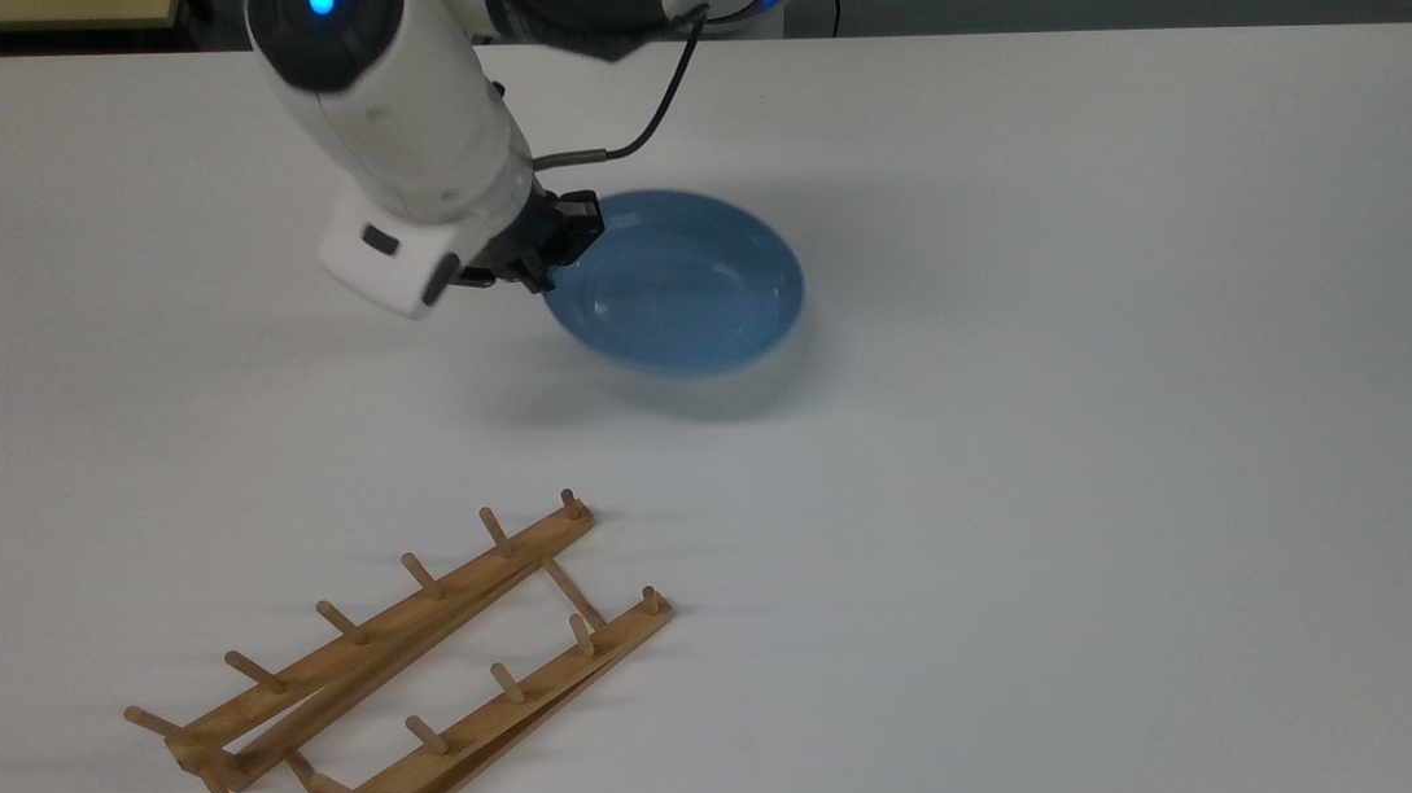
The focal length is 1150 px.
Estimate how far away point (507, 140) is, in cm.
60.7
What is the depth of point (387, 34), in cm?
48.4
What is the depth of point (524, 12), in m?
0.551
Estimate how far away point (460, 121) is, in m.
0.545
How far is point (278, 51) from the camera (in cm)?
48.7
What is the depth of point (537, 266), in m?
0.785
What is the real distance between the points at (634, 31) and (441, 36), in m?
0.095
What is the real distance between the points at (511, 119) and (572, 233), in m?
0.145
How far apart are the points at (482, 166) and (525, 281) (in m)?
0.222
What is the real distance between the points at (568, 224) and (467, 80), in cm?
21.4
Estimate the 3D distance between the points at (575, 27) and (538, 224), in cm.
16.9
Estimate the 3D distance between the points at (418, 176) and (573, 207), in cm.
18.8
